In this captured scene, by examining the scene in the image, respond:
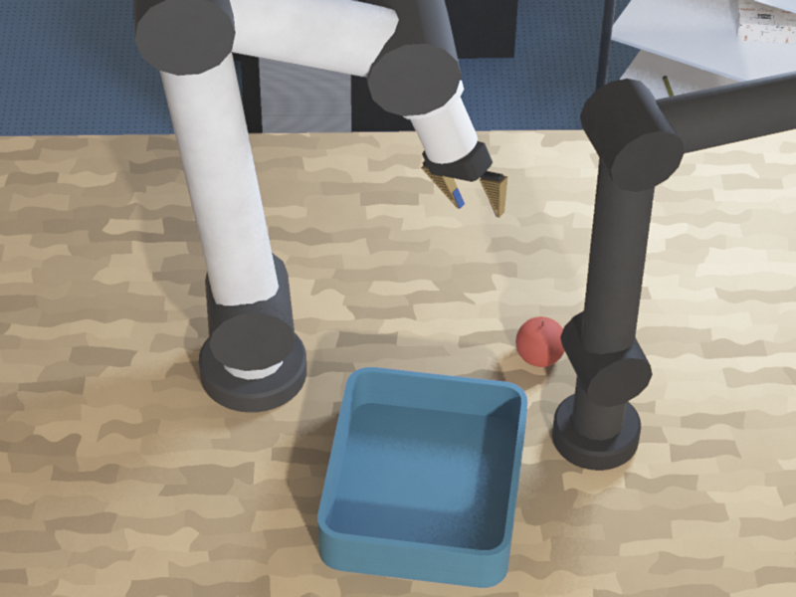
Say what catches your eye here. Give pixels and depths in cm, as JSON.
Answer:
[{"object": "bin", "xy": [424, 478], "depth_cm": 239.6}]

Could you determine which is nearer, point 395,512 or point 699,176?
point 395,512

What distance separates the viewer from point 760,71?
3.311 metres

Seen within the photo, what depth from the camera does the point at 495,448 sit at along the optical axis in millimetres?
2430

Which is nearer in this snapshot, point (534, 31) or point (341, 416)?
point (341, 416)

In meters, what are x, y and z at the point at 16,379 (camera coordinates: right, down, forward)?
(-0.489, 0.104, 2.505)

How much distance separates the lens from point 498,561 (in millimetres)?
2258

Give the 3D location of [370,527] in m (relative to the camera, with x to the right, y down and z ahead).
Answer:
(-0.033, 0.275, 2.342)

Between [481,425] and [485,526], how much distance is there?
159 mm

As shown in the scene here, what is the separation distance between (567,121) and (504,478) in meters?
1.724

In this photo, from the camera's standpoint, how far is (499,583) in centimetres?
229.1

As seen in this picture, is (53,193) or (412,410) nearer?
(412,410)

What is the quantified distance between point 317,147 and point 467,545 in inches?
29.10

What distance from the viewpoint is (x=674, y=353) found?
254.8cm

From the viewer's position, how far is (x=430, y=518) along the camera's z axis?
2352 mm

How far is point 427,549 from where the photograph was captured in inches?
88.50

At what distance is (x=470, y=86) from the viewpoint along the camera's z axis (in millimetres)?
4081

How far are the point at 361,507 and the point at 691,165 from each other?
778 millimetres
